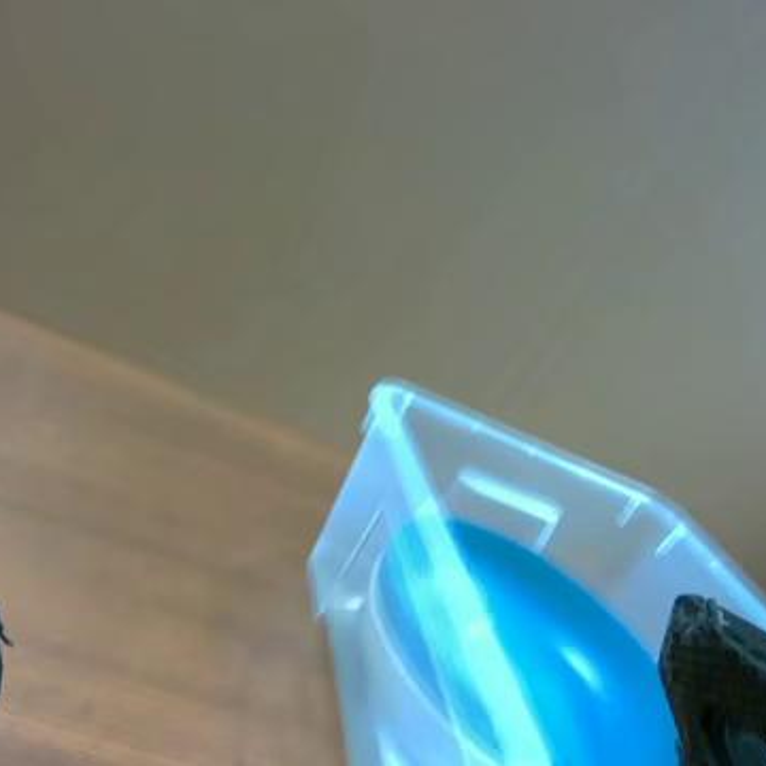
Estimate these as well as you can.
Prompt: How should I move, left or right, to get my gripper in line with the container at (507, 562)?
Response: Right.

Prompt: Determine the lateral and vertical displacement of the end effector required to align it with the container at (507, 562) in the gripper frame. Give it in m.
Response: Right by 0.119 metres; down by 0.252 metres.

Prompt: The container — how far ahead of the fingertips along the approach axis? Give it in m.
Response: Around 0.308 metres.

